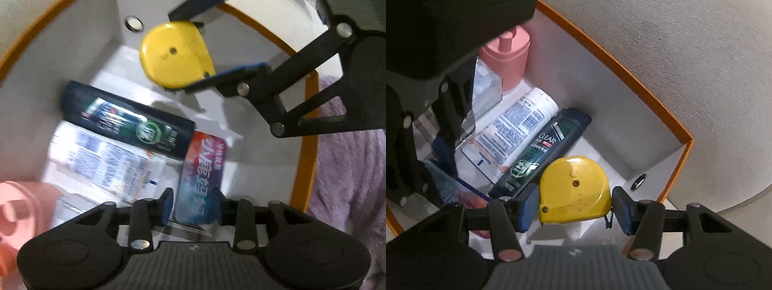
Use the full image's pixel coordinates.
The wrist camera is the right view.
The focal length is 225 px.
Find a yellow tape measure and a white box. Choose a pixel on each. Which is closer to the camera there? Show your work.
Yellow tape measure: at (577, 190), depth ≈ 13.0 cm
White box: at (610, 103), depth ≈ 20.7 cm
Compare the depths: 13.0 < 20.7
Closer to the camera: yellow tape measure
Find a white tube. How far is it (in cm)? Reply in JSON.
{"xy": [517, 126], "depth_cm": 23.2}
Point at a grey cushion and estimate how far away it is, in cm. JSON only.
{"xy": [685, 40], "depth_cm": 20.9}
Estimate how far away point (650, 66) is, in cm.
24.2
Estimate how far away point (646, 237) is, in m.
0.067
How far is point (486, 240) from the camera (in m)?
0.183
